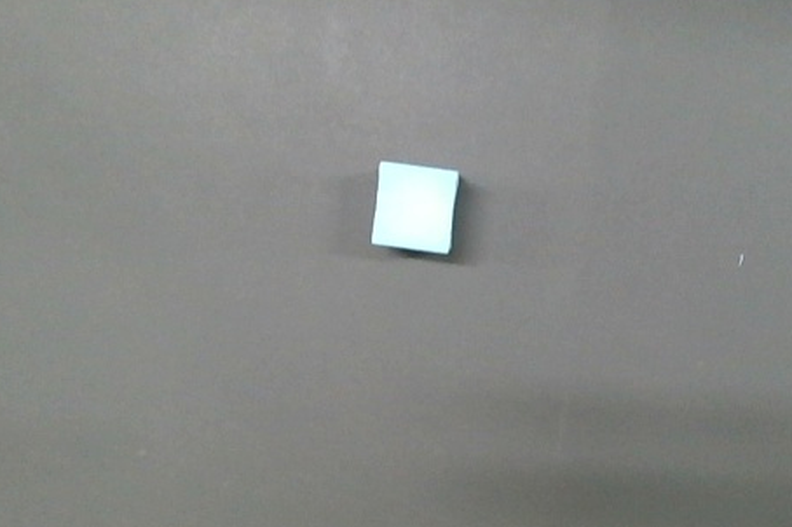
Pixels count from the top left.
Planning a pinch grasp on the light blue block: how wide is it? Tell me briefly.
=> Something like 57 millimetres.
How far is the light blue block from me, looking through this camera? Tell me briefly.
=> 503 millimetres.
